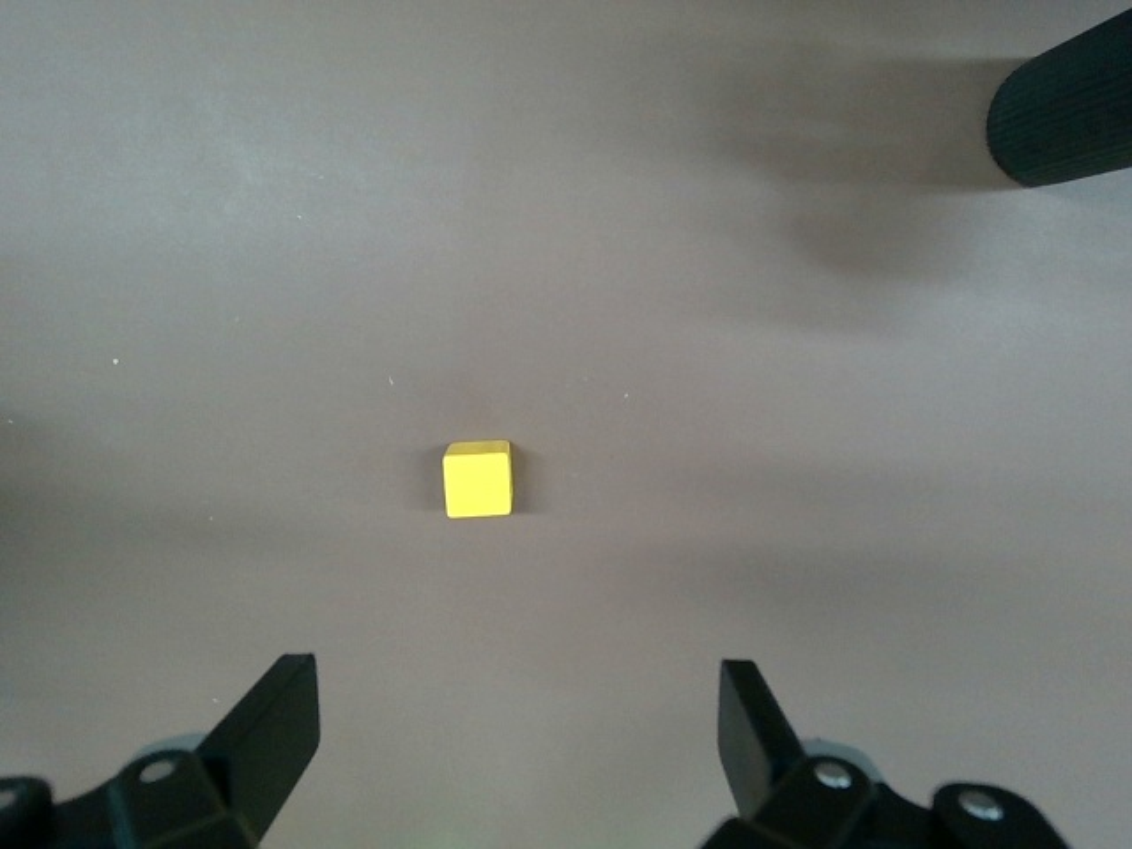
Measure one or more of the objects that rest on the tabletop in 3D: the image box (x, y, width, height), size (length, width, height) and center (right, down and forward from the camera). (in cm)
yellow cube: [442, 440, 71, 78], [5.2, 5.1, 5.1], [-6.7, 4.0, 54.6] cm

